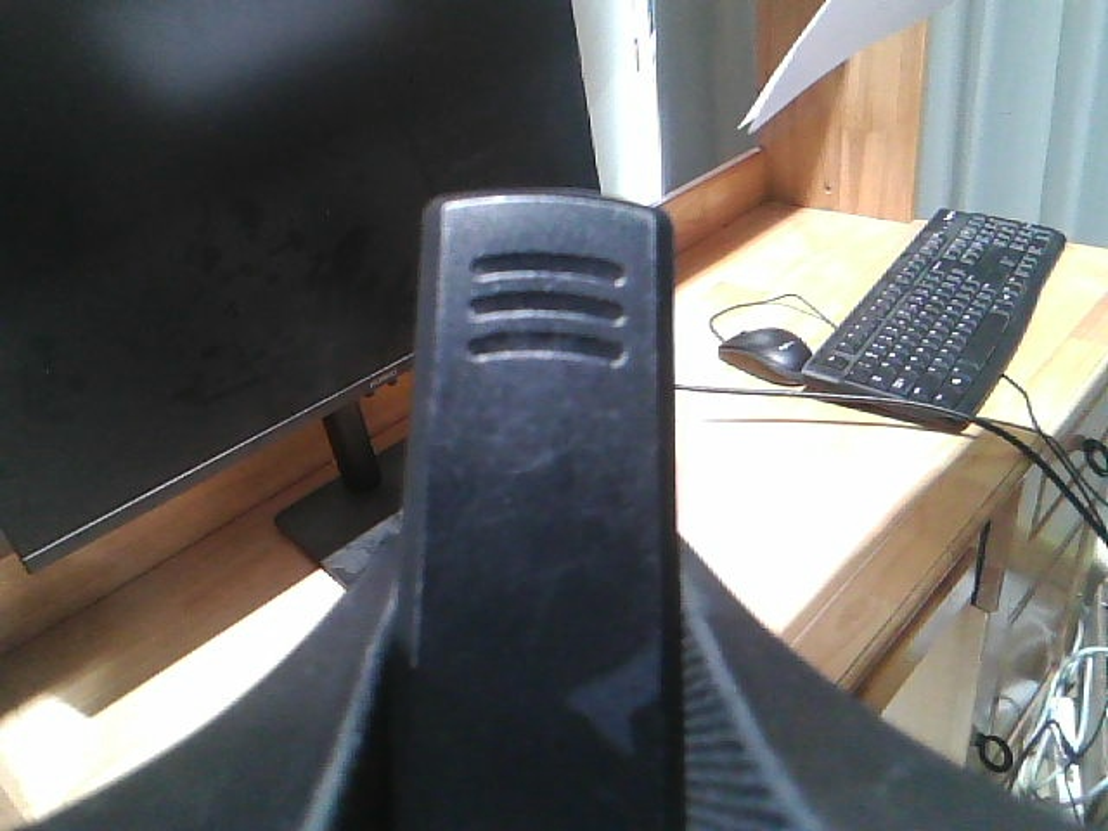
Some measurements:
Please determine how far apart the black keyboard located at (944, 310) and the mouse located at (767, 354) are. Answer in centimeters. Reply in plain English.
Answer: A string stretched from the black keyboard located at (944, 310) to the mouse located at (767, 354) would measure 19.1 cm.
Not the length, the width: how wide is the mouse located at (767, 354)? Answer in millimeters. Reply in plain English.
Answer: The span of the mouse located at (767, 354) from edge to edge is 55 mm.
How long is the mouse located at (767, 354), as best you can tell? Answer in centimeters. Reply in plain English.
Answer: End to end, the mouse located at (767, 354) spans about 8.4 cm.
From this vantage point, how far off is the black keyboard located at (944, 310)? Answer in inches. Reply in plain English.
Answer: The black keyboard located at (944, 310) has a depth from the camera of 34.4 in.
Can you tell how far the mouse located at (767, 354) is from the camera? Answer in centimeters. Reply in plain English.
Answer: Relative to the camera, the mouse located at (767, 354) sits at a depth of 85.3 cm.
